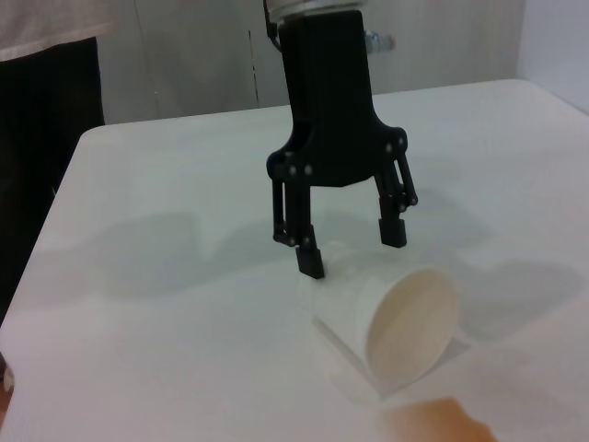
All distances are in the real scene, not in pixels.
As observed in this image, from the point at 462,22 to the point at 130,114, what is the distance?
1.087 m

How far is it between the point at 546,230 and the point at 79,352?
377 mm

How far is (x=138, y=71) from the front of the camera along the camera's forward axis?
5.871 ft

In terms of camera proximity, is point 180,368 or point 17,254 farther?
point 17,254

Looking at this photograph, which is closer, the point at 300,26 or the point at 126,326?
the point at 300,26

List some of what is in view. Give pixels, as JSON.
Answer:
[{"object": "white cup", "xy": [391, 318]}]

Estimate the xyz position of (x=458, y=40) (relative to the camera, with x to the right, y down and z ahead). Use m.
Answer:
(0.385, -0.443, 1.371)

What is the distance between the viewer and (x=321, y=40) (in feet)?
0.913

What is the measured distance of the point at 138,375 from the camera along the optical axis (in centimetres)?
35.6

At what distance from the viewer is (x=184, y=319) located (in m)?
0.398

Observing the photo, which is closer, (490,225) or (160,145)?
(490,225)

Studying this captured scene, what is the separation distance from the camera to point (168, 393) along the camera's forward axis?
13.45 inches

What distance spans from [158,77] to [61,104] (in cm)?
71.8

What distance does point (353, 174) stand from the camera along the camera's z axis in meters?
0.305

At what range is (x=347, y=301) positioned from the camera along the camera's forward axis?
32.3cm

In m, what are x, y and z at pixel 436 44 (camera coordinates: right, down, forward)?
(0.346, -0.453, 1.430)

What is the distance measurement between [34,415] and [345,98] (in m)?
0.257

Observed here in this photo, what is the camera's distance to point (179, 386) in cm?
34.6
